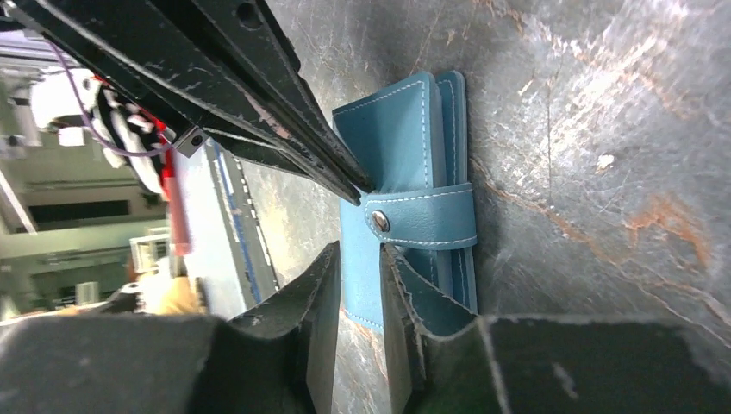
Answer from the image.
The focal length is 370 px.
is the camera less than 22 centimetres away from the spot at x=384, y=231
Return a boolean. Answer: True
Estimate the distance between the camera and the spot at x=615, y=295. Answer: 9.8 centimetres
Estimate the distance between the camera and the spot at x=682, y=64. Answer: 8.2 centimetres
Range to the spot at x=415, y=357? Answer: 5.8 centimetres
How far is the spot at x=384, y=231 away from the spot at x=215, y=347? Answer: 11.3 centimetres
